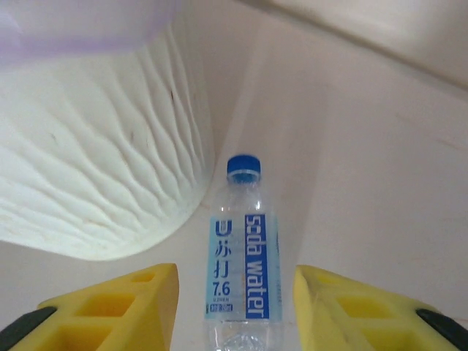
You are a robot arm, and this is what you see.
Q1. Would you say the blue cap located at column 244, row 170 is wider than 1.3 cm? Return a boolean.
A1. True

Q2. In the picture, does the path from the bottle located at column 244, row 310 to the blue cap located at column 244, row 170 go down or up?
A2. Up.

